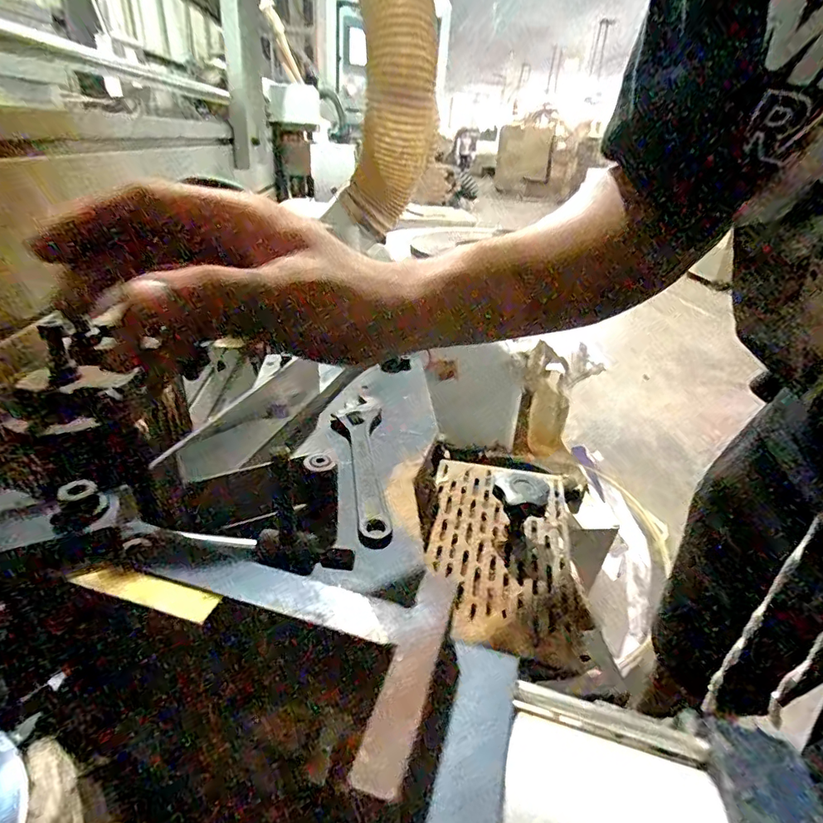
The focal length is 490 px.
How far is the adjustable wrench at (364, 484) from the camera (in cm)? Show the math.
Edges: (357, 407), (384, 548)
Actual size across the line of sight ≈ 11.8 cm
Size in the image = sqrt((384 - 357)^2 + (548 - 407)^2) = 144 px
Distance from the camera = focal length * actual size / size in the image = 490 * 11.8 / 144 = 40.2 cm
